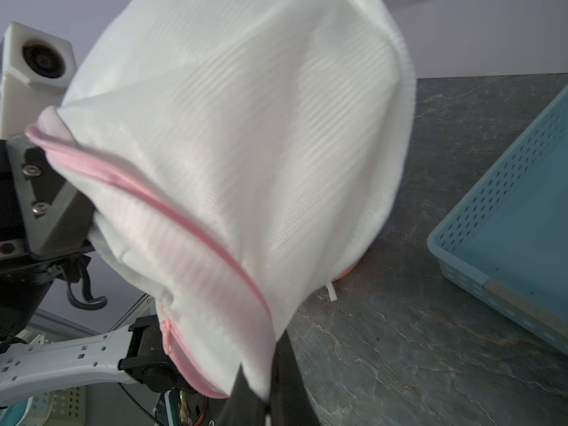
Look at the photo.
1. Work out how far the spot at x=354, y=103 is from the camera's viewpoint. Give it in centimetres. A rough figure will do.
7 centimeters
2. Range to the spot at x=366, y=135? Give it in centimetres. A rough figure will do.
7 centimeters
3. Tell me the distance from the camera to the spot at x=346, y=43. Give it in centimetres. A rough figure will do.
7 centimeters
